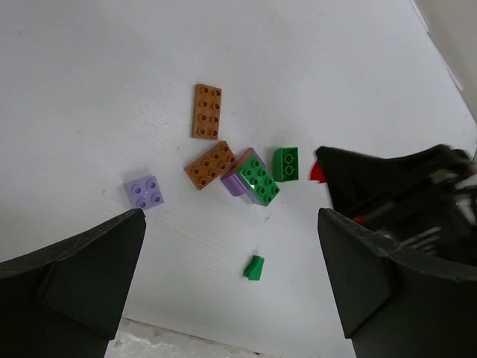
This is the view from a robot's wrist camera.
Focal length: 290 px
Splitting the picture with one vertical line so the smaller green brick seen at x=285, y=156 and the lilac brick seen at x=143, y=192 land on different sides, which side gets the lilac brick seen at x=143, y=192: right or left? left
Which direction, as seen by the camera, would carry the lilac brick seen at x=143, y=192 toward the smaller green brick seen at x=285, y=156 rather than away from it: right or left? right
